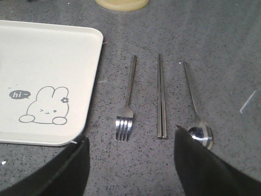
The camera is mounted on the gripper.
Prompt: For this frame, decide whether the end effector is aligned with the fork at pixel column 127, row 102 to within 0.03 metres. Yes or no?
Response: No

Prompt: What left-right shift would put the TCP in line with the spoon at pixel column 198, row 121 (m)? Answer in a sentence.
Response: With respect to the gripper tips, the lateral displacement of the spoon at pixel column 198, row 121 is 0.102 metres to the right.

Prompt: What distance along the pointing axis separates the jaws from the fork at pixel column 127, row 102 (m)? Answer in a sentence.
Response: In the gripper's forward direction, the gap from the tips to the fork at pixel column 127, row 102 measures 0.195 metres.

